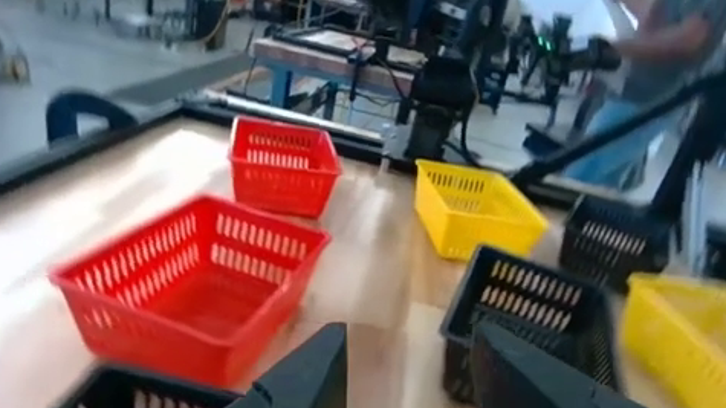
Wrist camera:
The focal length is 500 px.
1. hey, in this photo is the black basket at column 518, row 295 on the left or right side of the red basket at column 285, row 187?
right
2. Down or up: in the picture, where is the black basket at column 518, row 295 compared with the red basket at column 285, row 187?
down
